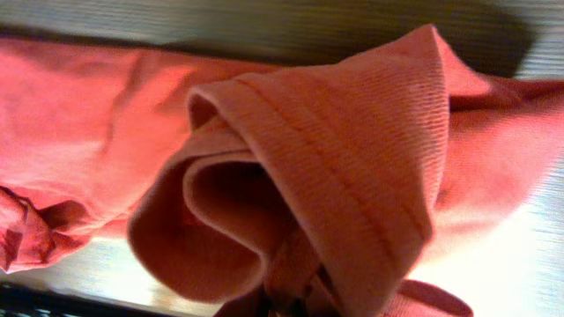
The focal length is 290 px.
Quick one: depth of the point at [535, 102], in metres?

0.122 m.

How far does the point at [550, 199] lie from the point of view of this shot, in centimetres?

17.1 cm.

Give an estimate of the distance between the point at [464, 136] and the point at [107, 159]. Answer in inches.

8.1 in.

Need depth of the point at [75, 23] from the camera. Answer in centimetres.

15.7 cm.

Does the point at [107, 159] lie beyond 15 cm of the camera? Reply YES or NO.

YES.

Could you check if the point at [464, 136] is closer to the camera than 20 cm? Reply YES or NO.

YES.

